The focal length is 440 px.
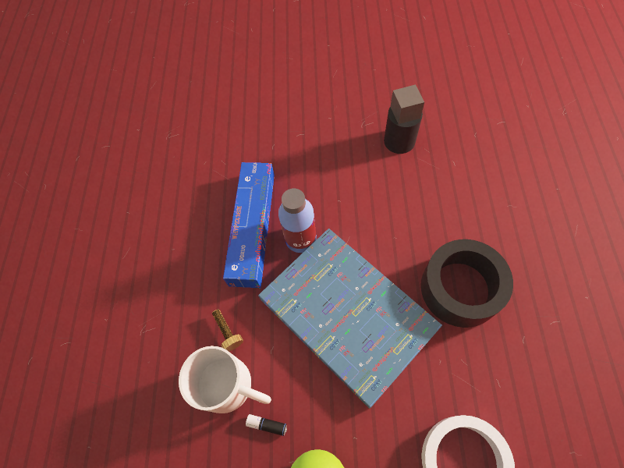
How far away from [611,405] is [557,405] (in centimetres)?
6.5

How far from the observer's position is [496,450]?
517 millimetres

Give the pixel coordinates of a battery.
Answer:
[266,425]

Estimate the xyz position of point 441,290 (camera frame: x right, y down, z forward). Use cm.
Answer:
(16.8, 7.4, 56.7)

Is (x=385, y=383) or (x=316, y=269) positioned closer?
(x=385, y=383)

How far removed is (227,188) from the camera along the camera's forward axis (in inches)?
27.83

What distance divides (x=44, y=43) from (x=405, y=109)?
2.439 ft

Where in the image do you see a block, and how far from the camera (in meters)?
[406,104], 0.629 meters

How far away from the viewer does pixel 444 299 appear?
0.562 metres

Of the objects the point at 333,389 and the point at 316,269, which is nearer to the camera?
the point at 333,389

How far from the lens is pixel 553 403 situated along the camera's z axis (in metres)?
0.547

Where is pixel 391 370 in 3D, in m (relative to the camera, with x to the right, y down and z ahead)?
(0.101, 0.173, 0.554)

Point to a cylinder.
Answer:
(401, 134)

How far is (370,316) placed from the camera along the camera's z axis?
584 mm

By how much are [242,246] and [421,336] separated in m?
0.275

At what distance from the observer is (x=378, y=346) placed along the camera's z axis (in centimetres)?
56.7

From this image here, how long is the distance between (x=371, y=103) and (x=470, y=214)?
0.859 feet

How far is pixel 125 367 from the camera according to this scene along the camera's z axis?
0.595m

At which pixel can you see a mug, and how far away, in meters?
[217, 381], 0.576 meters

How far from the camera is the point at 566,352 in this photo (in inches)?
22.51

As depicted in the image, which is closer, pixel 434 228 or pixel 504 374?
pixel 504 374
